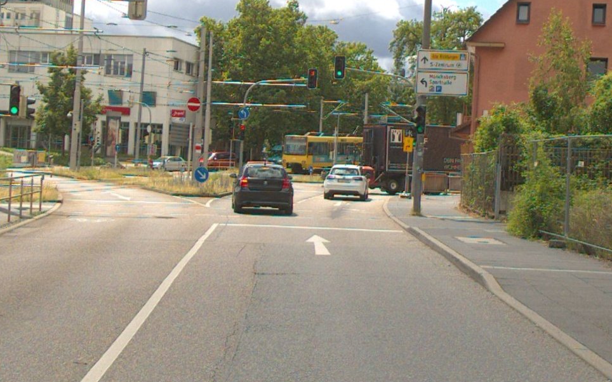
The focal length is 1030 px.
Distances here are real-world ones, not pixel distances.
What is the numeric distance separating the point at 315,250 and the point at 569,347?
8859 mm

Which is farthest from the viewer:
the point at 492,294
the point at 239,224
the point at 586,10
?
the point at 586,10

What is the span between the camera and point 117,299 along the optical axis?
425 inches

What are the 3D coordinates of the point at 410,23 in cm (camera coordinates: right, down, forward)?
(777, -1181, 7566)

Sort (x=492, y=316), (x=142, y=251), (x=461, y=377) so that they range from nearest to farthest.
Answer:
(x=461, y=377), (x=492, y=316), (x=142, y=251)

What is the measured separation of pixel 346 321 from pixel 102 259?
19.7 ft

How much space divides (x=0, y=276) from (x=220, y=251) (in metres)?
4.77

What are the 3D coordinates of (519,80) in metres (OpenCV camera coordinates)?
(9.06, -4.45, 43.29)

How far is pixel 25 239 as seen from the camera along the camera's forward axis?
17959mm

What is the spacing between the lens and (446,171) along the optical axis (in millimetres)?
56101

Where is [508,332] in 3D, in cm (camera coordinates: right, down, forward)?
(184, 123, 932)

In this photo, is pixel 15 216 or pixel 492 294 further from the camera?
pixel 15 216

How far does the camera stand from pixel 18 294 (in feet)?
36.6

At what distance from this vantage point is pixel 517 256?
53.4 ft

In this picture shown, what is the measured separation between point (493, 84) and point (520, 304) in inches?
1311

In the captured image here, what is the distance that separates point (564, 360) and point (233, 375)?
271 centimetres

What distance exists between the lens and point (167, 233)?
20.0 meters

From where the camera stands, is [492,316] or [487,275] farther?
[487,275]

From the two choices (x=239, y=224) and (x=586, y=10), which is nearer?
(x=239, y=224)

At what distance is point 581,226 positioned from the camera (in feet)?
63.7

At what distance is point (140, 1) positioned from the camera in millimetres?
29084

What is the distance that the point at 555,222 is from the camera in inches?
806

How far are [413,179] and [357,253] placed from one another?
32.3 metres
